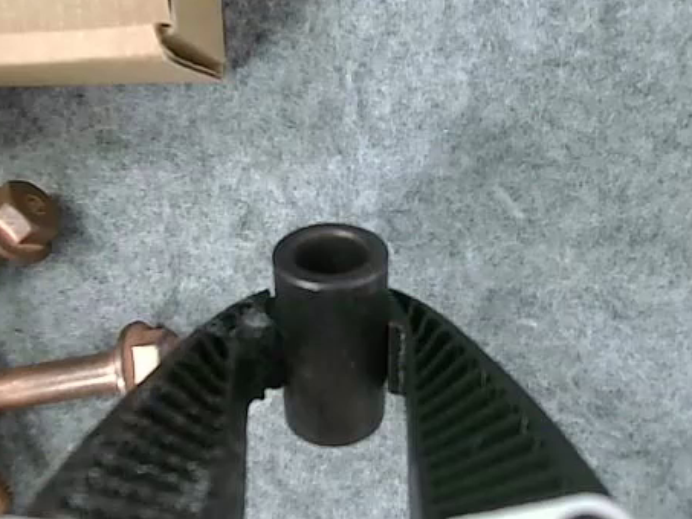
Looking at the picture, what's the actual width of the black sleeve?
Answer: 0.018 m.
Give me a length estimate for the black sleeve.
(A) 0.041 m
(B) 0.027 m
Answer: A
